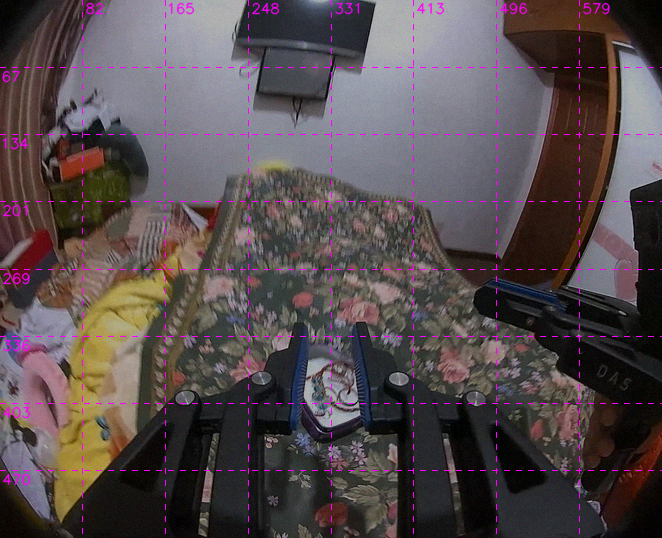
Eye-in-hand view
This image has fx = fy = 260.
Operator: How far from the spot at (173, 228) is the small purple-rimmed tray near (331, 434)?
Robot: 951 millimeters.
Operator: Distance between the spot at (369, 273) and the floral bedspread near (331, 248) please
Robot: 137 millimeters.
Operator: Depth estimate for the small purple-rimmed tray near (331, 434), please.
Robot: 196 millimeters.
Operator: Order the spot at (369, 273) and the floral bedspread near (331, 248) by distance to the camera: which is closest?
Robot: The spot at (369, 273).
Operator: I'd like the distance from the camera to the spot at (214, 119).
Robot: 1205 millimeters.
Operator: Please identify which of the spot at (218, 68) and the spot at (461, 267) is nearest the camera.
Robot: The spot at (218, 68).
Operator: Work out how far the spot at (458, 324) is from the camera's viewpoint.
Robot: 359 millimeters.
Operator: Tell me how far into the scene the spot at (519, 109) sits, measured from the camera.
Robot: 1372 millimeters.
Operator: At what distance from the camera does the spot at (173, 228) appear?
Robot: 847 millimeters.
